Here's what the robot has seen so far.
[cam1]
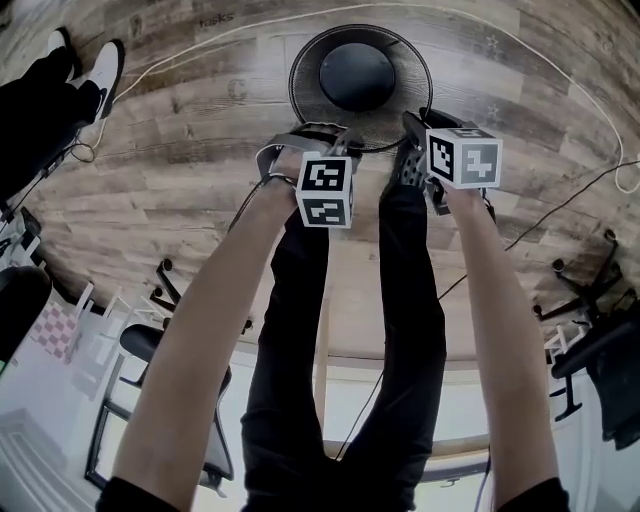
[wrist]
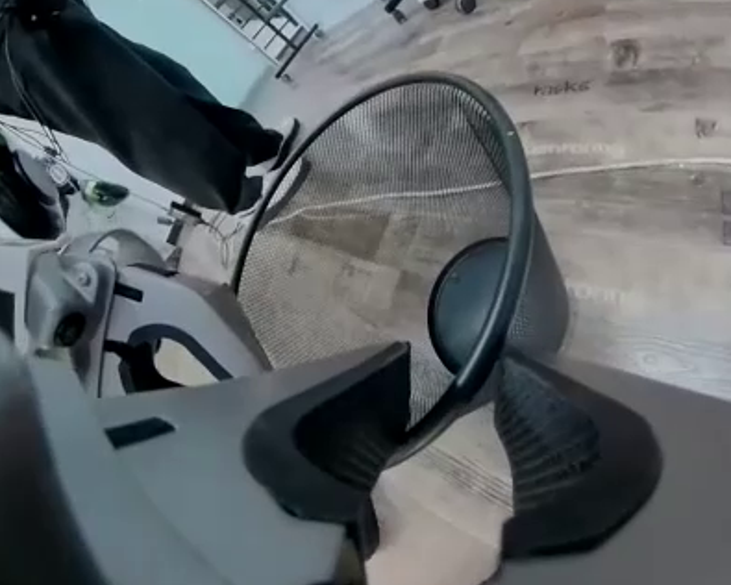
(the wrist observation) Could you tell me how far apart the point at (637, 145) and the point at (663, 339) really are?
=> 25.3 cm.
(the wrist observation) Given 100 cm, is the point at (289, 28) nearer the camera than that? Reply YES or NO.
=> NO.
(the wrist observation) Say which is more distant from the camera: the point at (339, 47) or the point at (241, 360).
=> The point at (339, 47).
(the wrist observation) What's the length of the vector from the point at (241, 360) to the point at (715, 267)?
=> 41.6 cm.
